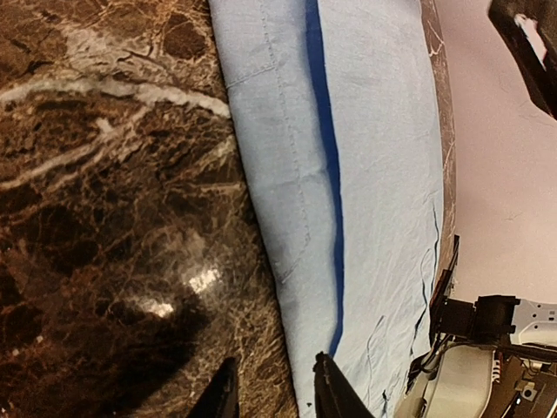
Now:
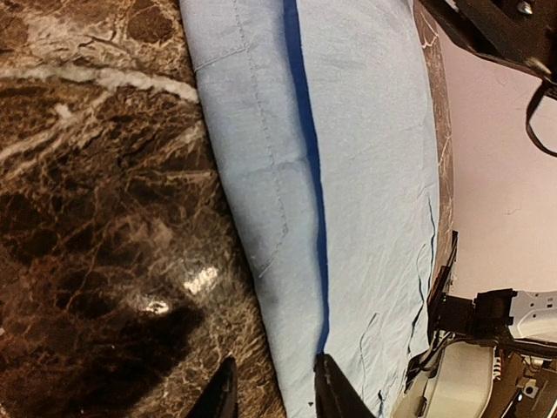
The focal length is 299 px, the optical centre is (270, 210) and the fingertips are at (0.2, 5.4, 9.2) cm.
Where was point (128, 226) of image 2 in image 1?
[165, 236]
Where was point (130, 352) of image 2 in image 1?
[163, 354]
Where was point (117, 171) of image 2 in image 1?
[156, 184]
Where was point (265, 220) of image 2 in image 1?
[290, 230]
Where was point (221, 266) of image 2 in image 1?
[247, 272]
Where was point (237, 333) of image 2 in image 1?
[258, 334]
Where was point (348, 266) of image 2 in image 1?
[361, 272]
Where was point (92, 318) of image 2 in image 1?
[129, 323]
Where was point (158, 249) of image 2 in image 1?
[192, 257]
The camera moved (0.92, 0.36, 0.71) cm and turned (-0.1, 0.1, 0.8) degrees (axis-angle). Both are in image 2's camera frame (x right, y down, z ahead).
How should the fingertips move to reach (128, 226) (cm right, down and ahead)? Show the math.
In image 1: (165, 236)
Lens distortion: too large to triangulate
Depth ≈ 8.0 cm
Right of the camera ≈ -4.2 cm
Down from the camera ≈ 0.5 cm
Offset = (right, down, depth) − fingertips = (-4.2, 0.5, 8.0) − (0.2, 5.4, 9.2) = (-4.4, -4.9, -1.2) cm
Is that point where the fingertips would close? no
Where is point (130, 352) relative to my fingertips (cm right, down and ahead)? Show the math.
In image 1: (163, 354)
Lens distortion: too large to triangulate
Depth ≈ 8.2 cm
Right of the camera ≈ -4.5 cm
Down from the camera ≈ 4.6 cm
Offset = (right, down, depth) − fingertips = (-4.5, 4.6, 8.2) − (0.2, 5.4, 9.2) = (-4.7, -0.8, -1.0) cm
Is that point where the fingertips would close? maybe
